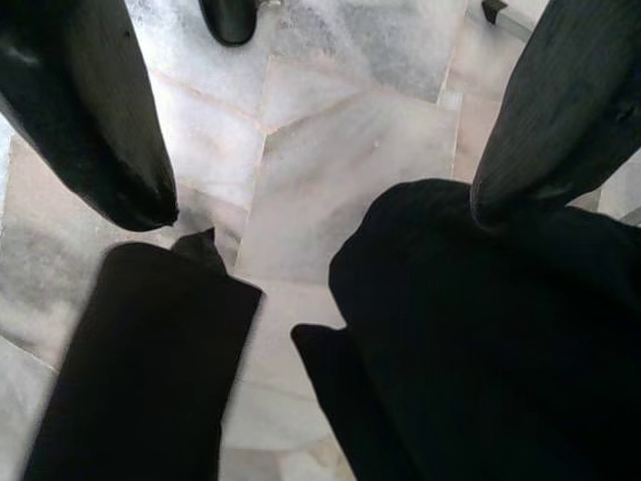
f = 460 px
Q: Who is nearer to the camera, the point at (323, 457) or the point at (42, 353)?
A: point at (42, 353)
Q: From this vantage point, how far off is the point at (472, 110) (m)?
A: 0.774
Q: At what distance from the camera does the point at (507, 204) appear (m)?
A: 0.088
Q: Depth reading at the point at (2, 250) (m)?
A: 0.631
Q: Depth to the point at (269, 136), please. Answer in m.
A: 0.686
